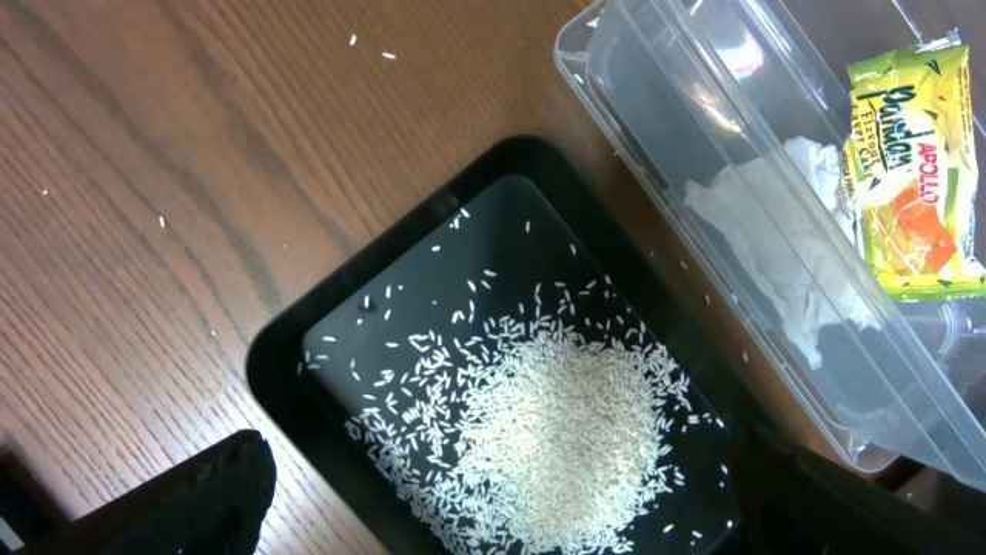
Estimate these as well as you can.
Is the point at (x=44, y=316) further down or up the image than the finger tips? In the image, the point at (x=44, y=316) appears further up.
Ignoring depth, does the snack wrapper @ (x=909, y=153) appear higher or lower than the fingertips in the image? In the image, the snack wrapper @ (x=909, y=153) appears higher than the fingertips.
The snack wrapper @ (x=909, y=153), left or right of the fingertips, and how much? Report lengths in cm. Probably 21.2 centimetres to the right.
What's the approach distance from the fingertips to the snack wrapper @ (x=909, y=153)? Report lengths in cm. Approximately 18.7 centimetres.
